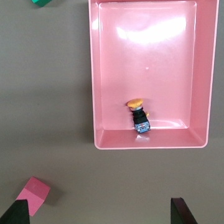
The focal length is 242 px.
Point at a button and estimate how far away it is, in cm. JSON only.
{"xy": [138, 116], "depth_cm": 57.3}
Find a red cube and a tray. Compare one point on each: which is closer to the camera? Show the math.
Red cube: at (33, 193), depth: about 59.7 cm
Tray: at (208, 63), depth: about 48.8 cm
Compare the depths: 48.8 < 59.7
Closer to the camera: tray
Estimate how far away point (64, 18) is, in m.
0.54
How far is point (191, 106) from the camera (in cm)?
58.5
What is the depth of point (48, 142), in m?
0.62
